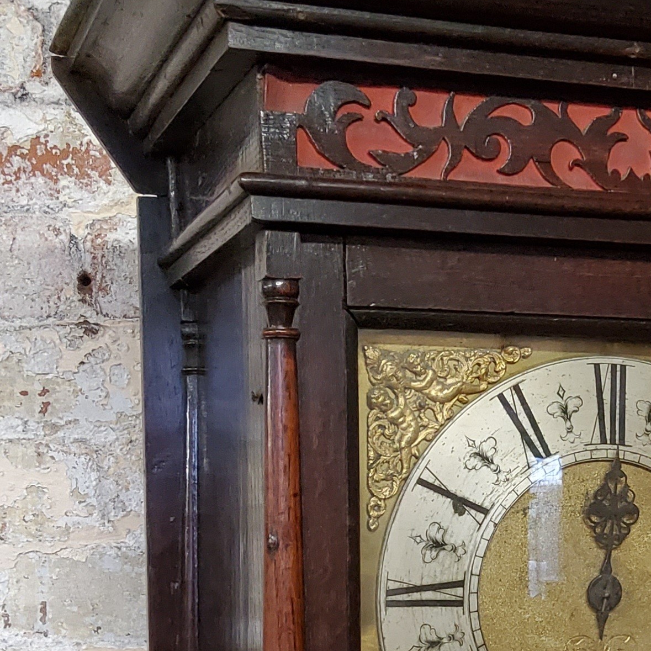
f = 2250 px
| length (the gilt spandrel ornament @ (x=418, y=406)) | 0.11 m |
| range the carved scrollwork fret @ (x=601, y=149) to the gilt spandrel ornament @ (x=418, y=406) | 0.17 m |
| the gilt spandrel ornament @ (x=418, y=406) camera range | 1.22 m |
